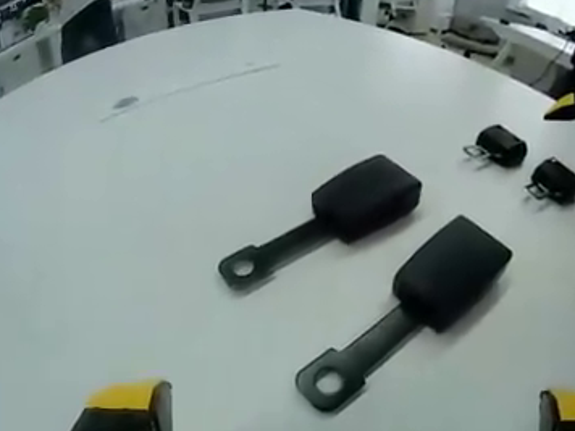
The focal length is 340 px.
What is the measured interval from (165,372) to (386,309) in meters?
0.136

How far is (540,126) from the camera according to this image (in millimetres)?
389

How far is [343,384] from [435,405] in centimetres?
5.2

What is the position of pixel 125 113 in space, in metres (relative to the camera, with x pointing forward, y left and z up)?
(0.384, 0.208, 0.126)

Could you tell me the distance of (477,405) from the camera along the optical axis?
0.145 m

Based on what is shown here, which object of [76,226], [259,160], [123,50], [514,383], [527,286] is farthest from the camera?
[123,50]

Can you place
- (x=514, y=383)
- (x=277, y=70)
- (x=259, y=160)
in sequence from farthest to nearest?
(x=277, y=70) > (x=259, y=160) > (x=514, y=383)

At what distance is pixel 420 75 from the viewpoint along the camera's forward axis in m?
0.488

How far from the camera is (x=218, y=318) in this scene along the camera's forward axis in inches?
7.63

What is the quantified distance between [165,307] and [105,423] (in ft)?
0.424

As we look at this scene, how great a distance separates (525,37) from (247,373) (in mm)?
1271

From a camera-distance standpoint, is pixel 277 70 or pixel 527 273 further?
pixel 277 70

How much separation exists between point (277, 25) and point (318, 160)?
22.44 inches

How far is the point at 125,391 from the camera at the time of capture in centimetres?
8.9

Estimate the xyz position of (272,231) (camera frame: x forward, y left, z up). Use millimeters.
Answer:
(243, 11, -11)

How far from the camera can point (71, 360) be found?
0.168 m

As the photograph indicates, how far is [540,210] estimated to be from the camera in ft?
0.844

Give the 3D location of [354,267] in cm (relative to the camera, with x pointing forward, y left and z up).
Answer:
(21.9, -4.4, -3.4)

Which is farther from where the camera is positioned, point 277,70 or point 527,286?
point 277,70

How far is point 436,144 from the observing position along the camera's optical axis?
332 millimetres

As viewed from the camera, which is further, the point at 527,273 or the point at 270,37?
the point at 270,37

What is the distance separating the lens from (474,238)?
0.199 m
